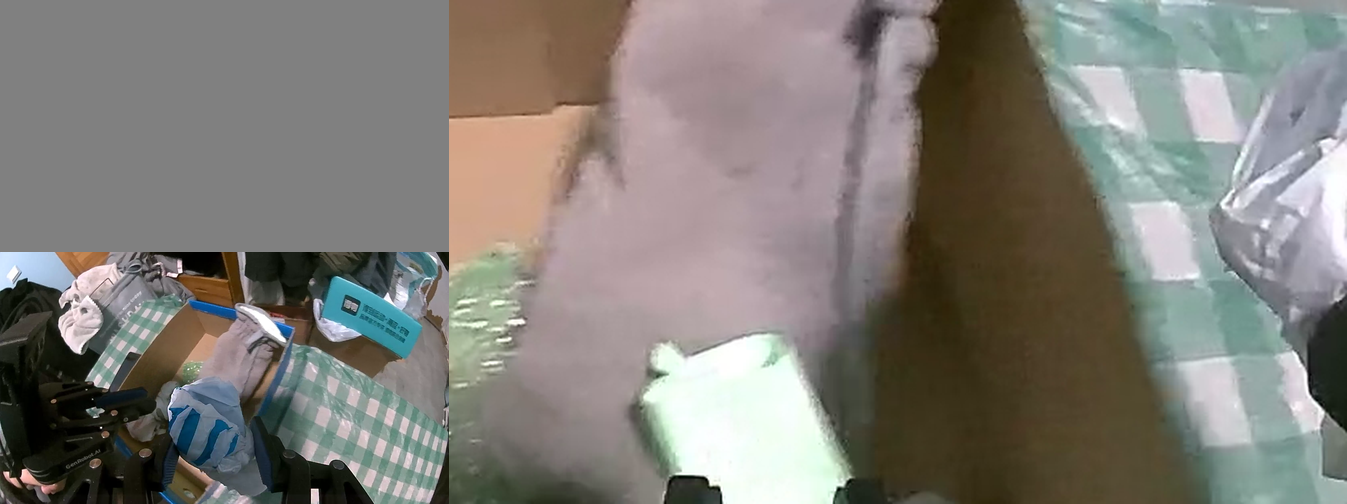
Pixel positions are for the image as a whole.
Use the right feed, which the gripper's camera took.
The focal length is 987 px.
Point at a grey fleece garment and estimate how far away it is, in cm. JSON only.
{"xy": [754, 166], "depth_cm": 25.1}
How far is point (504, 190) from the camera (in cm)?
33.7
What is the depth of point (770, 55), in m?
0.24
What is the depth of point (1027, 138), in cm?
25.5
